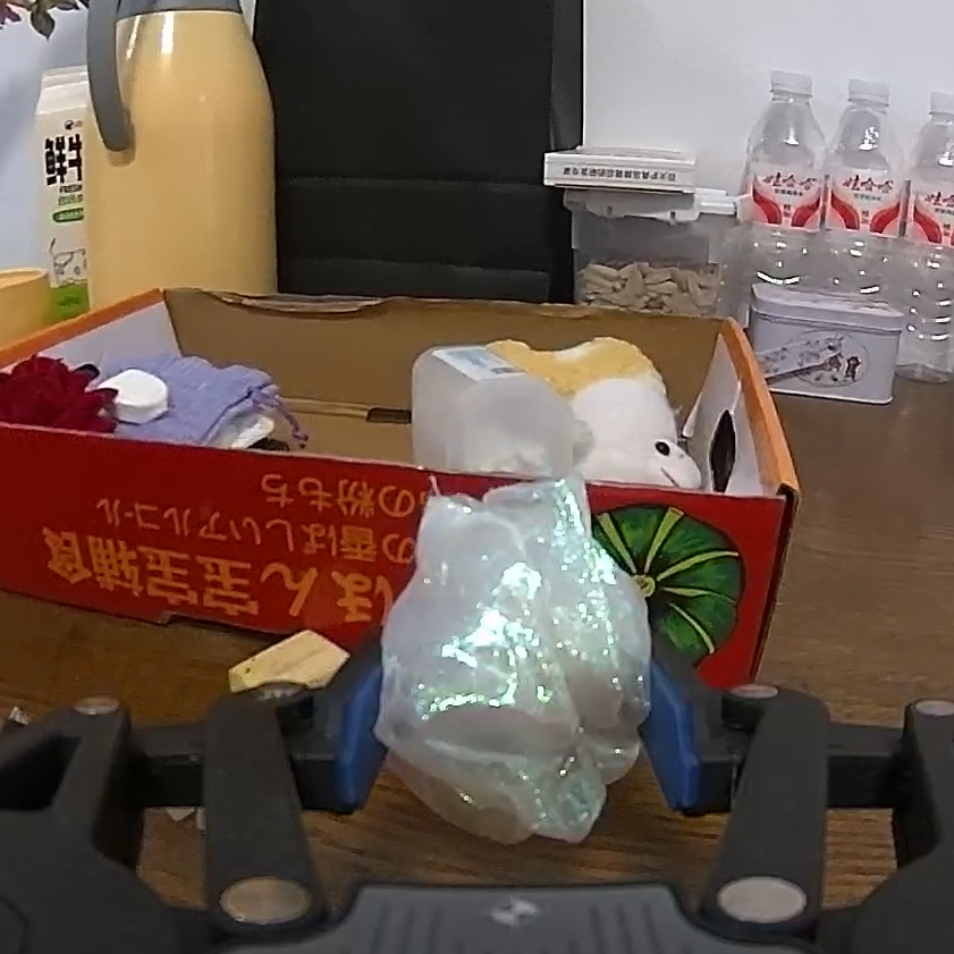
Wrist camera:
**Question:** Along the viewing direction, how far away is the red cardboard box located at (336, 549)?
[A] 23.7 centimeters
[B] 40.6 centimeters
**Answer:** A

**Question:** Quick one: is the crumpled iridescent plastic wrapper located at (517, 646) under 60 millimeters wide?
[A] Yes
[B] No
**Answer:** A

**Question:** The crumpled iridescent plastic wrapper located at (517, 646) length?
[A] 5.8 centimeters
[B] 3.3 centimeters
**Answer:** A

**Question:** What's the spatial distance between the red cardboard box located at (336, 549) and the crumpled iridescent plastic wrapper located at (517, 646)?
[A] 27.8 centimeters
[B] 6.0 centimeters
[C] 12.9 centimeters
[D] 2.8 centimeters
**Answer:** C

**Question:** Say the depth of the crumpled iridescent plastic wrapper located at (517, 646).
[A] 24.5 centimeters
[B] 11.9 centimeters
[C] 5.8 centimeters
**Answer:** B

